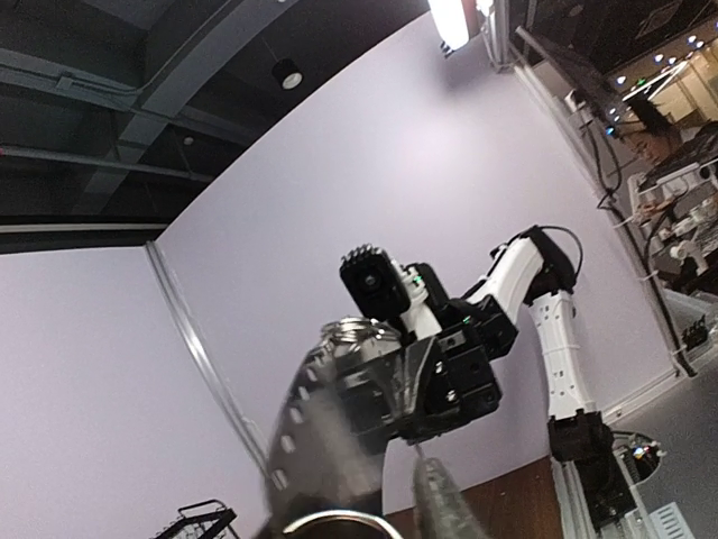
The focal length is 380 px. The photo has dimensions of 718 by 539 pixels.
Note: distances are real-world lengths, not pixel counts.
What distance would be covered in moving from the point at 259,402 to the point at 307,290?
0.344 metres

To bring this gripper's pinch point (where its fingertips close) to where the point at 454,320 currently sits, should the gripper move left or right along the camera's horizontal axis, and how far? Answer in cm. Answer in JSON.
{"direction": "right", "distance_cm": 8.4}

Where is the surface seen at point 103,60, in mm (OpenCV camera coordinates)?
(-1711, -1412, 1721)

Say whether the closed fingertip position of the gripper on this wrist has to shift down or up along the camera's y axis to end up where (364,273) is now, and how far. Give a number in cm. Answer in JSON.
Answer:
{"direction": "up", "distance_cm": 5.7}

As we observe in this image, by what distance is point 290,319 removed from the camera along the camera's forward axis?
0.864 metres

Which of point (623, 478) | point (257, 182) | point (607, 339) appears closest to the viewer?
point (623, 478)

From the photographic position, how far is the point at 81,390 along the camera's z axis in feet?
2.017

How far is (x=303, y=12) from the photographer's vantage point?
213.9cm

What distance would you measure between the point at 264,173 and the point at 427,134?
15.43 inches

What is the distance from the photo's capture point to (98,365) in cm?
68.1

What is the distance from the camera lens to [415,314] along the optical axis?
0.911 ft

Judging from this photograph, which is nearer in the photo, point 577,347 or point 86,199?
point 577,347

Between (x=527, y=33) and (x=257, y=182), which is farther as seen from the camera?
(x=257, y=182)

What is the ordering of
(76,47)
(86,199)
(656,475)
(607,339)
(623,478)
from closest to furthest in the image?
(656,475) < (623,478) < (607,339) < (76,47) < (86,199)

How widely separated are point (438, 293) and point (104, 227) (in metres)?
2.960

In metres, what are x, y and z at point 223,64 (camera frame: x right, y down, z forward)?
(-1.041, -1.530, 2.248)

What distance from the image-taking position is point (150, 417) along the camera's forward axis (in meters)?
0.736

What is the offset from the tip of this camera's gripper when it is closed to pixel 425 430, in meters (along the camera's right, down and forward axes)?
(0.029, 0.028, 0.097)

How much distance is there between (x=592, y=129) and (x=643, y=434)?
559 mm

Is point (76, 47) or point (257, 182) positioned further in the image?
point (76, 47)

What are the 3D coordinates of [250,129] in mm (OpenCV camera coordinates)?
(-1081, -1359, 3116)

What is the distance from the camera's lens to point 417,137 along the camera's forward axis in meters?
0.723

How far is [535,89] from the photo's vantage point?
0.621m

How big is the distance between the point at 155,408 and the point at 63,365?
0.244 meters

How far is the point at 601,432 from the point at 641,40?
4.724 meters

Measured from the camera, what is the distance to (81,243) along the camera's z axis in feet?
7.337

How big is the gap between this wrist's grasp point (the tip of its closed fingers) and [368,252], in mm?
174
